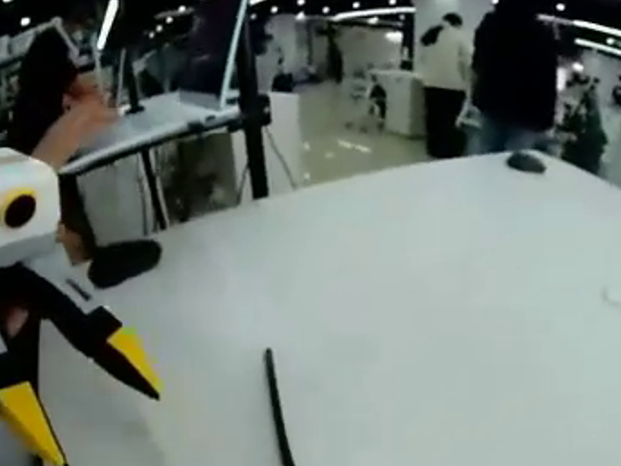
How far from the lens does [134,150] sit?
0.467 meters

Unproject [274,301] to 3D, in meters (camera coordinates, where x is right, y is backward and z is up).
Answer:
(-0.035, -0.369, -0.067)

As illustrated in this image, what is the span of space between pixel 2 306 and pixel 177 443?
15.6cm

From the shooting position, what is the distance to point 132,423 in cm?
23.8

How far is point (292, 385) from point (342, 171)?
114.22 inches

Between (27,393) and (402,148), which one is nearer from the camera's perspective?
(27,393)

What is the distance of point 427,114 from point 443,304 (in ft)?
10.666

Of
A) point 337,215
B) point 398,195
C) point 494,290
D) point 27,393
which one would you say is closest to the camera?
point 27,393

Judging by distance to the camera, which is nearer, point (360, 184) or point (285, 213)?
point (285, 213)

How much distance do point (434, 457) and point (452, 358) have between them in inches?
3.86

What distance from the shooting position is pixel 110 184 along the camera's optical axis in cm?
165.6

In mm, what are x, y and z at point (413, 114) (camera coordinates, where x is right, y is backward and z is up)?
(1052, -3796, 1291)

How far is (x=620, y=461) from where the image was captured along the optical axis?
0.569 feet

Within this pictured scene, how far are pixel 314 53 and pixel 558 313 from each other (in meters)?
5.638

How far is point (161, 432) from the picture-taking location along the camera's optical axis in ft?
0.759

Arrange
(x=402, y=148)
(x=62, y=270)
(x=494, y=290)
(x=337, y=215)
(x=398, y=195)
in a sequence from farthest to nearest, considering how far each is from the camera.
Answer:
1. (x=402, y=148)
2. (x=398, y=195)
3. (x=337, y=215)
4. (x=494, y=290)
5. (x=62, y=270)

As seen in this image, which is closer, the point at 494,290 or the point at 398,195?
the point at 494,290

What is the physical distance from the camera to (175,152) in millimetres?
2149

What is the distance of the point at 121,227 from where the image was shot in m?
1.748

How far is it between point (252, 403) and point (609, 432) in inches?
11.31

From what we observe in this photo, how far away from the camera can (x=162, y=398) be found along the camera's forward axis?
0.261m

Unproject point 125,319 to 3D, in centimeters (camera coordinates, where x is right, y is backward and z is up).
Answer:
(-19.3, -35.4, -8.1)

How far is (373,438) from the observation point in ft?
0.736
